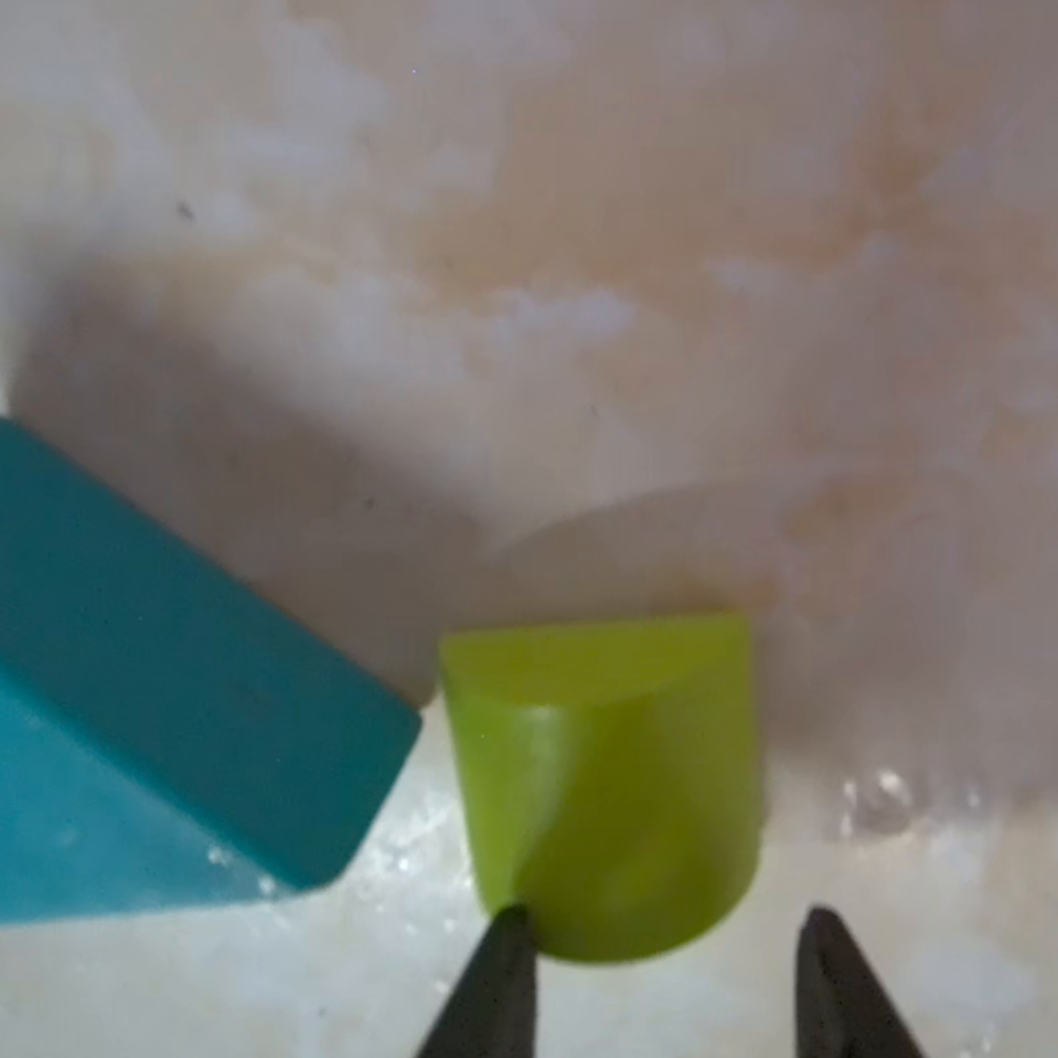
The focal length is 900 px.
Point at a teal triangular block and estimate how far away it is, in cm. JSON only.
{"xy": [112, 745], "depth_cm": 8.2}
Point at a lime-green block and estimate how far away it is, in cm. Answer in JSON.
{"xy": [608, 761], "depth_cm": 8.9}
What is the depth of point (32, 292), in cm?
9.9
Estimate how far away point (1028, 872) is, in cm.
11.1
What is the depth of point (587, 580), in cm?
10.5
